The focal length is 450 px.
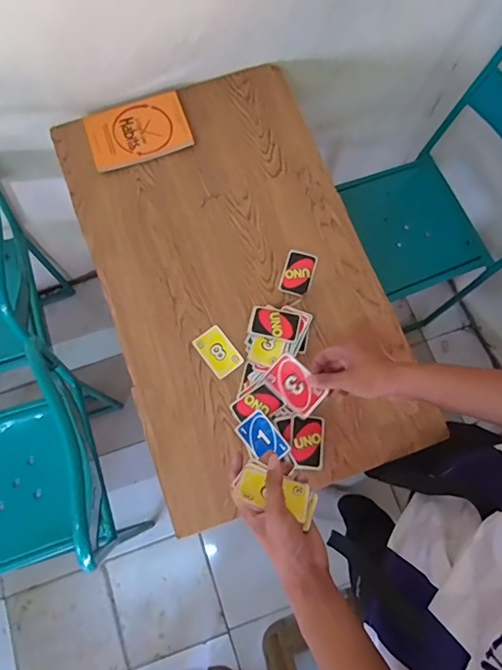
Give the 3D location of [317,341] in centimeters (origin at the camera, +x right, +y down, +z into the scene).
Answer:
(11.8, 1.1, 78.4)

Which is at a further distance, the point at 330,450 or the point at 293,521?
the point at 330,450

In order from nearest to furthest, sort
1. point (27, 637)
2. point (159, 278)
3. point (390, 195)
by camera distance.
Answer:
point (159, 278) < point (390, 195) < point (27, 637)

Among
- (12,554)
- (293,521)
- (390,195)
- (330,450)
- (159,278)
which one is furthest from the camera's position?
(390,195)

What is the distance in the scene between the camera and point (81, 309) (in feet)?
5.036

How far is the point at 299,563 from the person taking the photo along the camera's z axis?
46.0cm

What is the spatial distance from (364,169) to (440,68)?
322 millimetres

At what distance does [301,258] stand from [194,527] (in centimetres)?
48.7

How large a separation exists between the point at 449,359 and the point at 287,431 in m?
0.926

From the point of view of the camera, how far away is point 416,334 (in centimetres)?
143.5

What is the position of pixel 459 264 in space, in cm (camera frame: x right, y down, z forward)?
(50.2, -16.9, 107.4)

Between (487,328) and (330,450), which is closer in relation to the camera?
(330,450)

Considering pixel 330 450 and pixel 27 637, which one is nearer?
pixel 330 450

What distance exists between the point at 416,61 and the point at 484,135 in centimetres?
28.1

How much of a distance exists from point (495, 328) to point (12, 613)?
160.7 centimetres

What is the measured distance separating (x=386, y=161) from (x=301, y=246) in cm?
71.0

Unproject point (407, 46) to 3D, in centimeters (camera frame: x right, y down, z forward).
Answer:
(37.2, -68.5, 105.7)

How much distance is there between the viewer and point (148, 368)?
764 mm

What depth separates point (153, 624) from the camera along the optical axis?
123.9 cm

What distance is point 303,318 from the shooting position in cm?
77.2

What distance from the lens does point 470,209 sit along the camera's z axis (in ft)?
4.172

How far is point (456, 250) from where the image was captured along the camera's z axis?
107.0 centimetres

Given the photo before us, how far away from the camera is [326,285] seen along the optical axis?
797 mm
